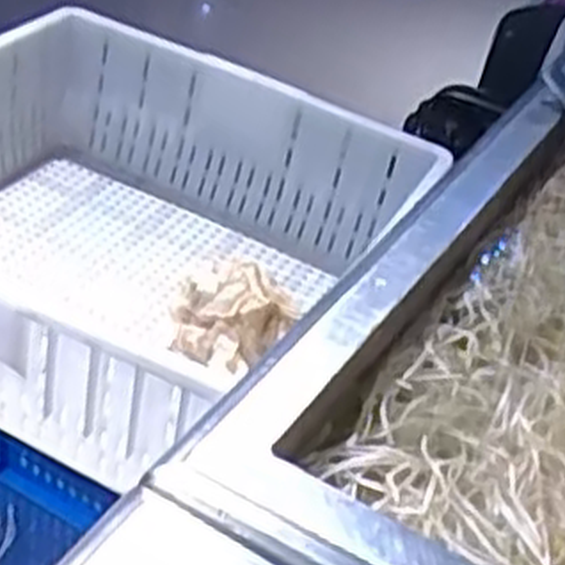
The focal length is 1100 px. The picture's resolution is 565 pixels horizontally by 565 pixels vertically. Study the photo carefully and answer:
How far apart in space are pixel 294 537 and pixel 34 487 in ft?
1.590

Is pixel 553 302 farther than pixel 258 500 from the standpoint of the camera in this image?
Yes

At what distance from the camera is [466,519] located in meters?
0.696

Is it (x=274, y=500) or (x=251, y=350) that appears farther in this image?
(x=251, y=350)

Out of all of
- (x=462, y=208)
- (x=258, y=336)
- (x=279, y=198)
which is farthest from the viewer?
(x=279, y=198)

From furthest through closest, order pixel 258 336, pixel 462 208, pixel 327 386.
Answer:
1. pixel 258 336
2. pixel 462 208
3. pixel 327 386

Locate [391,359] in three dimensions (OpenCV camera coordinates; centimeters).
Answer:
(7.8, 5.5, 79.8)

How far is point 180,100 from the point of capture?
120.3 cm

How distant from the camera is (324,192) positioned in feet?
3.922

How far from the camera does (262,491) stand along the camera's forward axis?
61.8 cm

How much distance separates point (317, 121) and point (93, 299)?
0.298m

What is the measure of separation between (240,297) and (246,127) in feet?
0.971

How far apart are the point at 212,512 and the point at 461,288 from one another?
35.7 cm

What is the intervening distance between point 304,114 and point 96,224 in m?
0.250

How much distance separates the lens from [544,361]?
0.837m

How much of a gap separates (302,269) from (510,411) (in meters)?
0.411

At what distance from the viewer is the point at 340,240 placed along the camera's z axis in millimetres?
1217

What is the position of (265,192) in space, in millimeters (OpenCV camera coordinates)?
(-19, -99, 1211)

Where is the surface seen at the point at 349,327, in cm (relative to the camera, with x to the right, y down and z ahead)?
(4.5, 3.1, 75.3)

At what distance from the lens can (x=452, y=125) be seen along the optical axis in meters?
1.282

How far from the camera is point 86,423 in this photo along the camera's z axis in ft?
2.758

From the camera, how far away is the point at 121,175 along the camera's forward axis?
126.7cm

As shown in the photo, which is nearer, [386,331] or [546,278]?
[386,331]
